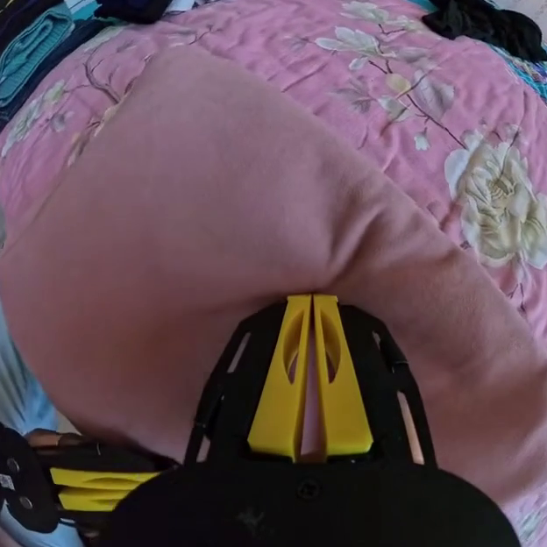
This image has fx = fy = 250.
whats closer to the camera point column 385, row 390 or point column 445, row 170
point column 385, row 390

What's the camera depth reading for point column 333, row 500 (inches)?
1.4

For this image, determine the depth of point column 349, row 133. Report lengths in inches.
7.1

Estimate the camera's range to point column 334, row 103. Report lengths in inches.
7.4

